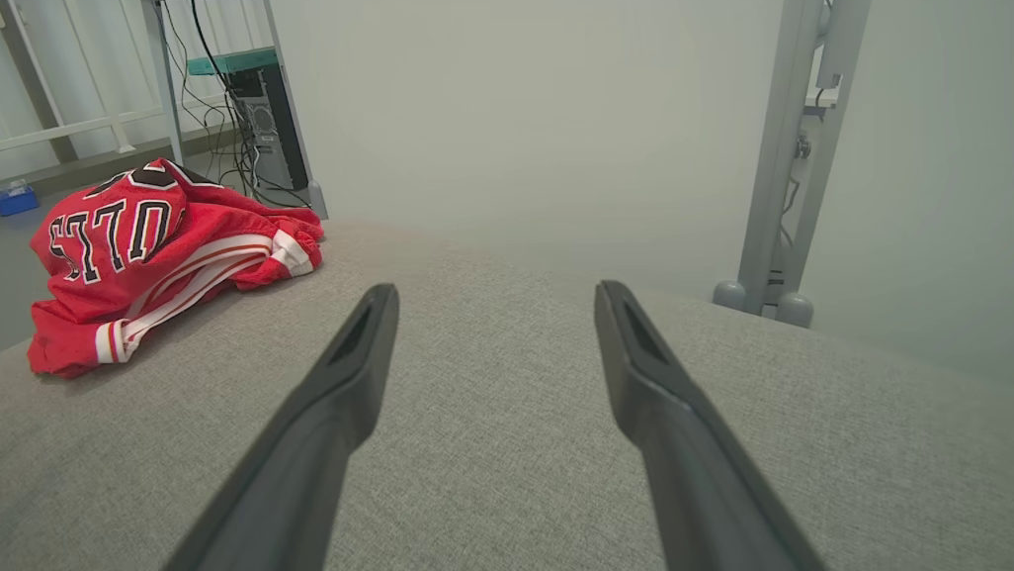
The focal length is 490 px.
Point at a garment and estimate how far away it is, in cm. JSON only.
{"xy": [143, 255], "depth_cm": 35.5}
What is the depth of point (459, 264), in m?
0.468
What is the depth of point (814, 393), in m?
0.280
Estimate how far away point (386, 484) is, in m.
0.241
